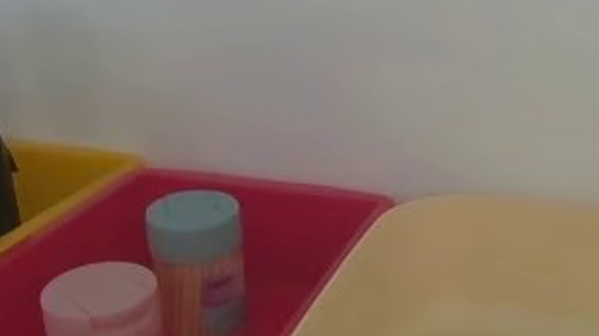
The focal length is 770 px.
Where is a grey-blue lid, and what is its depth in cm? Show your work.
Position in the image: (196, 225)
Edges: (147, 226), (240, 226)
Size in pixels = 240 - 147 = 93 px
Real size: about 4.7 cm
Distance = focal length * real size / size in pixels = 770 * 4.7 / 93 = 38.9 cm
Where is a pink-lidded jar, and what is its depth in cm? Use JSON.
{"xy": [100, 307], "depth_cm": 31.8}
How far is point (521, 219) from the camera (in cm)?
42.8
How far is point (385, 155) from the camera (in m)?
0.46
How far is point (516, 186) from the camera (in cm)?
43.9
